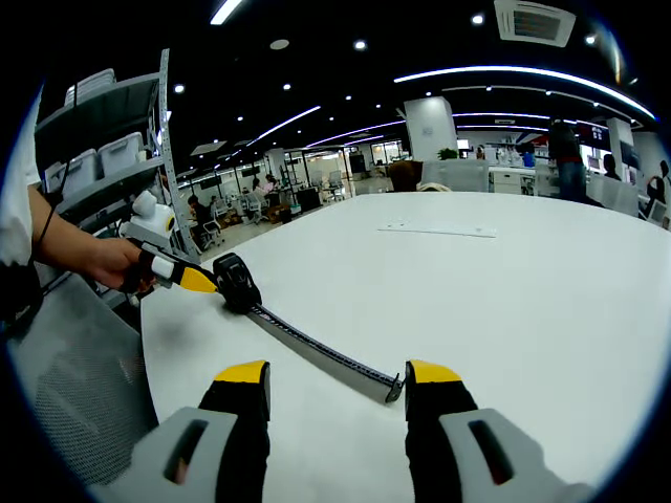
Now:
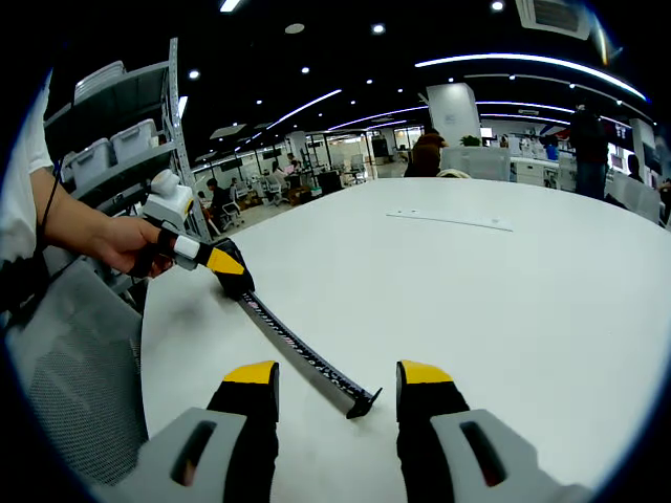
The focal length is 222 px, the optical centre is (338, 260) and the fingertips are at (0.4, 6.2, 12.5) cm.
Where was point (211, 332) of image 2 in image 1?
[223, 345]
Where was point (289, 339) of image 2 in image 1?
[312, 345]
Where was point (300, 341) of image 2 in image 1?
[322, 345]
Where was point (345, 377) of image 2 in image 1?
[373, 371]
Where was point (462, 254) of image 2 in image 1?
[454, 260]
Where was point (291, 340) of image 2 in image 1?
[314, 345]
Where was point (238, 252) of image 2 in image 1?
[245, 266]
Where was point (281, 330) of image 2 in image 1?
[301, 338]
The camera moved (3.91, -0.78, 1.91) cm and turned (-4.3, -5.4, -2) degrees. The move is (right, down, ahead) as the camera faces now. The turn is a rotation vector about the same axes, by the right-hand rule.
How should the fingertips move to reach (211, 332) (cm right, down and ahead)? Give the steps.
Match in image 1: (223, 345)
Lens distortion: too large to triangulate
Estimated depth ≈ 24.7 cm
Right of the camera ≈ -16.8 cm
Down from the camera ≈ 9.6 cm
From the fingertips = (right, down, depth) - fingertips = (-16.8, 9.6, 24.7) - (0.4, 6.2, 12.5) = (-17.2, 3.4, 12.2) cm
If I closed now, would that point be between the fingertips? no
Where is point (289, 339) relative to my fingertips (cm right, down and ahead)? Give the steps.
Match in image 1: (312, 345)
Lens distortion: small
With the camera's turn undone = (312, 345) rotated by (4.3, 5.4, 2) degrees = (331, 325)
Shift in x = 331 - 289 = 42 px
Pixels from centre = 331 - 338 = -7 px
Depth = (focal length · move right - pixels from centre · move ahead) / shift = (222 · 3.91 - (-7) · 1.91) / 42 = (868.02 - (-13.37)) / 42 = 881.39 / 42 = 21.0 cm
Right of the camera ≈ -4.9 cm
Down from the camera ≈ 7.9 cm
From the fingertips = (right, down, depth) - fingertips = (-4.9, 7.9, 21.0) - (0.4, 6.2, 12.5) = (-5.3, 1.7, 8.5) cm
If I closed now, would that point be between the fingertips? no
